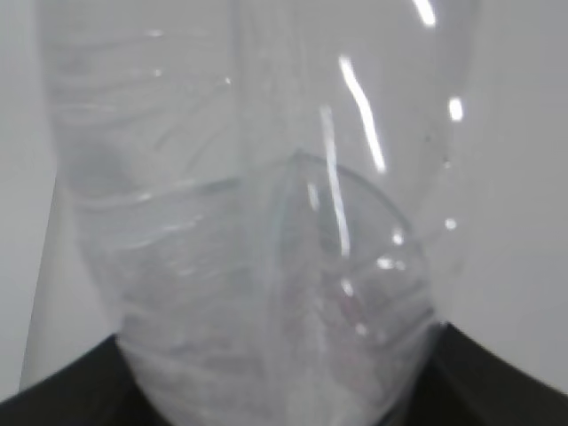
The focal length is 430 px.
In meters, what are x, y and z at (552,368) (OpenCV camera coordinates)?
(0.173, 0.112, 0.285)

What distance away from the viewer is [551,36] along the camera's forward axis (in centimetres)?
31.4

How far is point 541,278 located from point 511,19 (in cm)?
18.7

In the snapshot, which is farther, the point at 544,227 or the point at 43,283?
the point at 43,283

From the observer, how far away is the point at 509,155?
31.2 cm

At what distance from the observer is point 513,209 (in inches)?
12.13

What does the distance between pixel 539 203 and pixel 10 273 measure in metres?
0.43

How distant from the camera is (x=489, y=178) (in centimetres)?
31.5

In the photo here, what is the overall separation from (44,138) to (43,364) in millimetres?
214

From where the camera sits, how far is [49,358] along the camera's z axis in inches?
15.54

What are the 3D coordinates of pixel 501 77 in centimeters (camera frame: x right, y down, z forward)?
(15.6, -8.6, 31.8)

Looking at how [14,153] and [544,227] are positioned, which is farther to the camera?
[14,153]

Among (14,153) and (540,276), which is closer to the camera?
(540,276)

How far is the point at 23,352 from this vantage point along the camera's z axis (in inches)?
15.90

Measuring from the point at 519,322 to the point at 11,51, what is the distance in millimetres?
473

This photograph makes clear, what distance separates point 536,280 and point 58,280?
0.40 meters

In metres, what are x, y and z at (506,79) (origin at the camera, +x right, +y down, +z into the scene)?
(0.159, -0.085, 0.317)

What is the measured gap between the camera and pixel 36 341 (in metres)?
0.40

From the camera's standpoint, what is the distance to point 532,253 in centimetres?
30.2

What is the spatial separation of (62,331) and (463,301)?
349mm

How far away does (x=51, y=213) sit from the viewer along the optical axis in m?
0.43
